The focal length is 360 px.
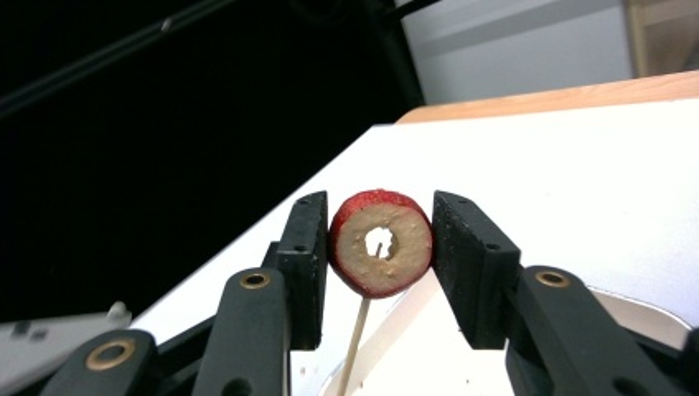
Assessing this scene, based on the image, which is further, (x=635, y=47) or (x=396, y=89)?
(x=396, y=89)

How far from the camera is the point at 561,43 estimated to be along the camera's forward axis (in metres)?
1.336

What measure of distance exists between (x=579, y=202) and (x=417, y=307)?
0.467 ft

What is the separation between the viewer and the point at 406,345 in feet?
0.761

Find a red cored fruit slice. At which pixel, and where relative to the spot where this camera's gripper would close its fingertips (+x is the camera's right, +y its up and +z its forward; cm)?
[379,243], offset (-0.1, -0.5, -2.5)

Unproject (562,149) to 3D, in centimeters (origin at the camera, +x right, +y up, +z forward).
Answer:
(19.3, 4.3, 32.1)

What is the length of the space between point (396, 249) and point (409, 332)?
0.177 m

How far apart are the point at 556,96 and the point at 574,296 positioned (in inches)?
18.24

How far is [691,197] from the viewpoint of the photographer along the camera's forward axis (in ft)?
0.726

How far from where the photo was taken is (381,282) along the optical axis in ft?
0.269

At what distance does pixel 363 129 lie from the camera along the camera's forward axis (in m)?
1.608

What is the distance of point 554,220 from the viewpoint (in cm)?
25.9

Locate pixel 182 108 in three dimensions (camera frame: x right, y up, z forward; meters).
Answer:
(-0.539, 0.289, 1.154)

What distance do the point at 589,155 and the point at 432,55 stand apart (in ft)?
5.118

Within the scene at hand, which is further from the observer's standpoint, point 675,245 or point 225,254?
point 225,254

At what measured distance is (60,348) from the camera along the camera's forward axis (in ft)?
0.405

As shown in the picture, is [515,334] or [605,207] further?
[605,207]

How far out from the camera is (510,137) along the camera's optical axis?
381 mm
